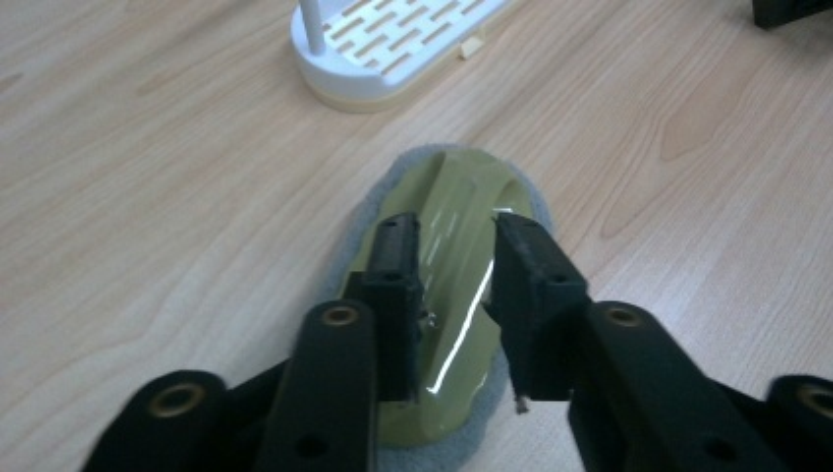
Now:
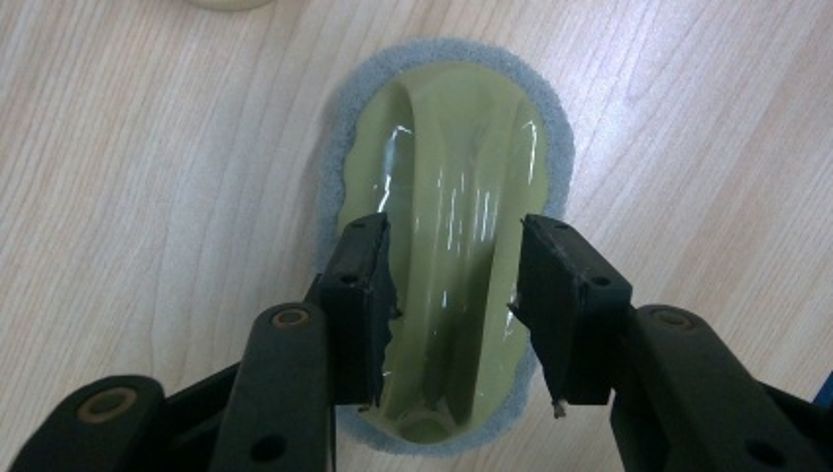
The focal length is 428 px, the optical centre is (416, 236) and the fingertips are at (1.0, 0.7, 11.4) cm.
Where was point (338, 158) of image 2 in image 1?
[380, 195]
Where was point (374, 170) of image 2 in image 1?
[402, 204]
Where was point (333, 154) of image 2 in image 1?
[378, 192]
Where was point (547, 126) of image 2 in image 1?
[533, 208]
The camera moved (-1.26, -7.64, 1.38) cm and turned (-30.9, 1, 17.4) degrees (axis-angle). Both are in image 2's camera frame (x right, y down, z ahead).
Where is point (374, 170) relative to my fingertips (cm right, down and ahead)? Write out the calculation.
In image 1: (402, 204)
Lens distortion: small
With the camera's turn undone = (402, 204) rotated by (30.9, -1, -17.4) degrees = (339, -52)
Parallax in y = -52 - 170 = -222 px
Pixels from centre = -52 - 236 = -288 px
Depth = (focal length * move down - pixels from centre * move ahead) / parallax = (428 * (-7.64) - (-288) * 1.38) / (-222) = (-3269.92 - (-397.44)) / (-222) = -2872.48 / (-222) = 12.9 cm
Right of the camera = (x - centre x) * depth / focal length = (374 - 416) * 12.9 / 428 = -1.3 cm
Down from the camera = (y - centre y) * depth / focal length = (170 - 236) * 12.9 / 428 = -2.0 cm
Offset = (right, down, depth) - fingertips = (-1.3, -2.0, 12.9) - (1.0, 0.7, 11.4) = (-2.3, -2.7, 1.5) cm
Between the fingers? no
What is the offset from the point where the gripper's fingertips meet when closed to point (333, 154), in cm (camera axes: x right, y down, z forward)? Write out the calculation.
In image 1: (378, 192)
Lens distortion: small
With the camera's turn undone = (378, 192) rotated by (30.9, -1, -17.4) degrees = (306, -60)
Parallax in y = -60 - 154 = -214 px
Pixels from centre = -60 - 236 = -296 px
Depth = (focal length * move down - pixels from centre * move ahead) / parallax = (428 * (-7.64) - (-296) * 1.38) / (-214) = (-3269.92 - (-408.48)) / (-214) = -2861.44 / (-214) = 13.4 cm
Right of the camera = (x - centre x) * depth / focal length = (333 - 416) * 13.4 / 428 = -2.6 cm
Down from the camera = (y - centre y) * depth / focal length = (154 - 236) * 13.4 / 428 = -2.6 cm
Offset = (right, down, depth) - fingertips = (-2.6, -2.6, 13.4) - (1.0, 0.7, 11.4) = (-3.6, -3.3, 2.0) cm
Between the fingers? no
